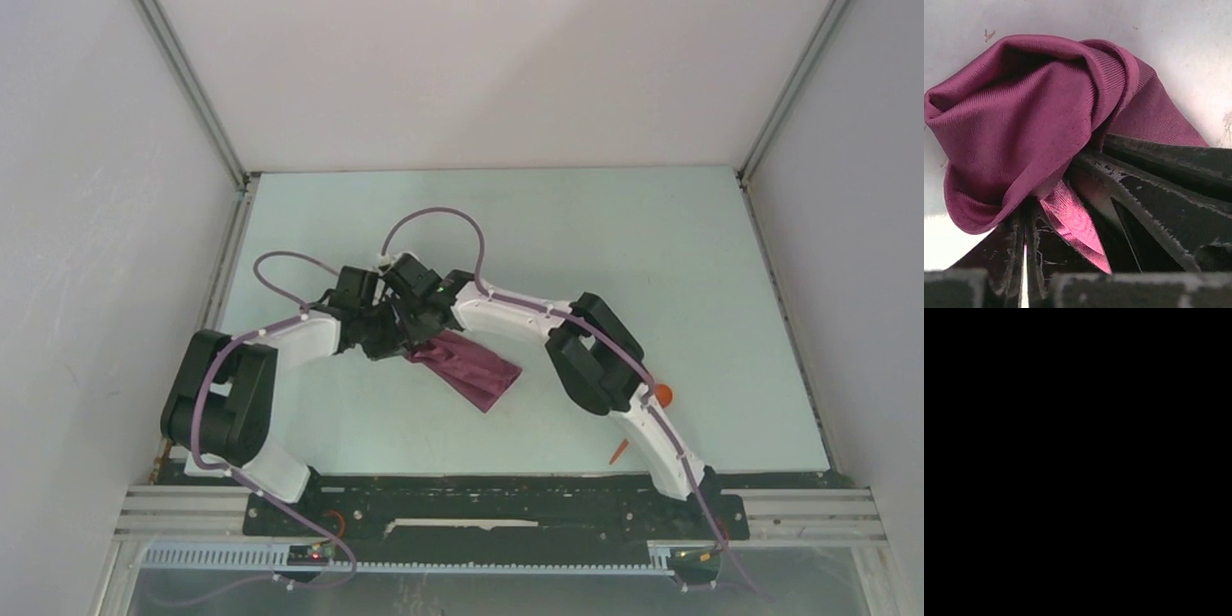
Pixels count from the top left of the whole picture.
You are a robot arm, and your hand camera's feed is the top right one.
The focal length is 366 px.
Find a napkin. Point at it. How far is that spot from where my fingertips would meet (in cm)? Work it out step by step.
Where the fingertips would meet: at (1027, 207), depth ≈ 14.9 cm
Napkin: at (1026, 120), depth ≈ 11.4 cm
Forward = object depth - fingertip depth = 11.4 - 14.9 = -3.5 cm
Right of the fingertips ≈ 0.0 cm
Down from the fingertips ≈ -3.1 cm
Distance = sqrt(forward^2 + right^2 + down^2) = sqrt((-3.5)^2 + 0.0^2 + (-3.1)^2) = 4.7 cm
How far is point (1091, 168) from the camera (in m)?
0.113
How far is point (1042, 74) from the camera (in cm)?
11.1
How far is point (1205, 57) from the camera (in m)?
0.167
